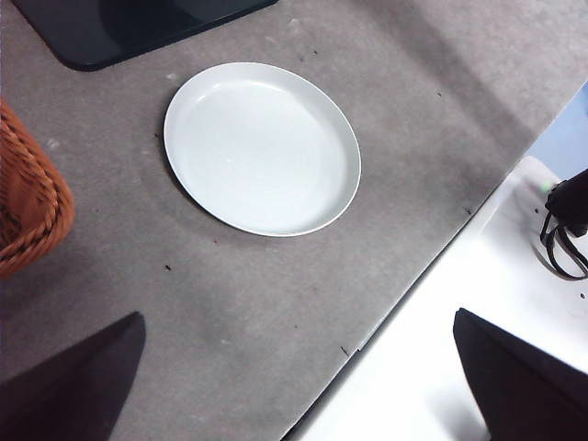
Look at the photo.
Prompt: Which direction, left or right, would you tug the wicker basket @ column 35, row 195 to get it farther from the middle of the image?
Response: left

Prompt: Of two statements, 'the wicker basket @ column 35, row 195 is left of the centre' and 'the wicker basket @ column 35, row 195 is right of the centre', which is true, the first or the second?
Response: the first

